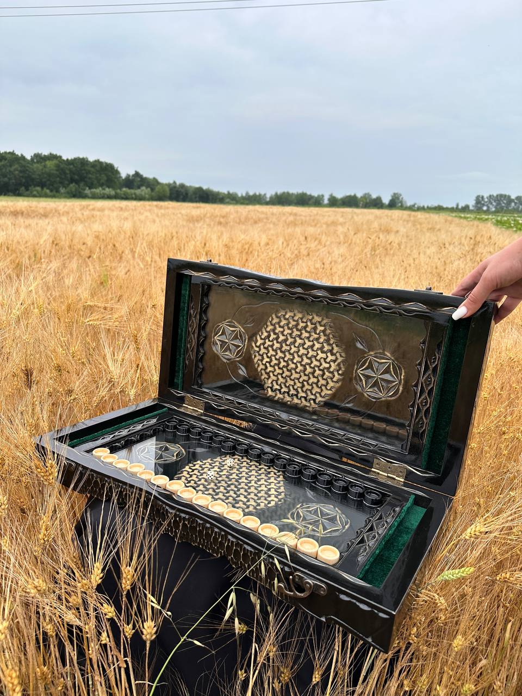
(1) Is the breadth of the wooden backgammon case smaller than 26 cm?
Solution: Nope.
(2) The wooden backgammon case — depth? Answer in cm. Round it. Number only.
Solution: 84
